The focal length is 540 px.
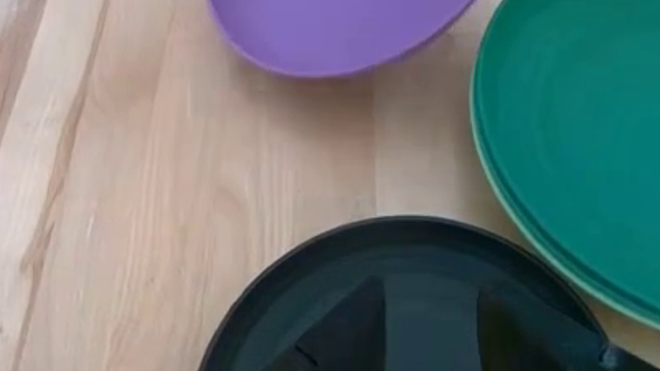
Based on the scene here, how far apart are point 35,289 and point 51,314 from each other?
0.063 feet

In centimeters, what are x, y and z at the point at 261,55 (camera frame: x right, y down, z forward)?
(-4.2, -8.0, 33.9)

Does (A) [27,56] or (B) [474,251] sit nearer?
(B) [474,251]

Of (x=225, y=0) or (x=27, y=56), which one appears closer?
(x=225, y=0)

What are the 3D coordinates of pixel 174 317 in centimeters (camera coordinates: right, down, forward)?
(-8.3, 7.1, 29.1)

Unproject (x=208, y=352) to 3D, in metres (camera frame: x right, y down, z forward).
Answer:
(-0.057, 0.080, 0.257)

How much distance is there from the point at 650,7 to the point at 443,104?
0.142 m

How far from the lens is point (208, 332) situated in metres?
0.285

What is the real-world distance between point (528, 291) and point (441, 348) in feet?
0.171

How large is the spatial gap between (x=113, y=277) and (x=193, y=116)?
0.365ft

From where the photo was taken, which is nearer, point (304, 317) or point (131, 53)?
point (304, 317)

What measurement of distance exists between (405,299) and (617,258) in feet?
0.351

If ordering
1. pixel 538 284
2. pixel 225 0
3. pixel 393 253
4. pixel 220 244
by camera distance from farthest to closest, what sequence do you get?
pixel 225 0
pixel 220 244
pixel 393 253
pixel 538 284

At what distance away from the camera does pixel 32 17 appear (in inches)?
16.20

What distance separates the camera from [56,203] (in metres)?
0.333

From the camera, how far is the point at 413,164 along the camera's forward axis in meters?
0.317

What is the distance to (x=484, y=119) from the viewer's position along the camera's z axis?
0.272 meters

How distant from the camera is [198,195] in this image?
324 mm

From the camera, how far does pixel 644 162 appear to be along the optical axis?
0.277 m

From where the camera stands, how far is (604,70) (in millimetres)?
306

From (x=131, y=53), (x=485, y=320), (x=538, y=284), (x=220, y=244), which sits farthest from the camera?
(x=131, y=53)

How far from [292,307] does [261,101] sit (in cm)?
14.2

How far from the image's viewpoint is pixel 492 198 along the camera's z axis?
30.0 cm
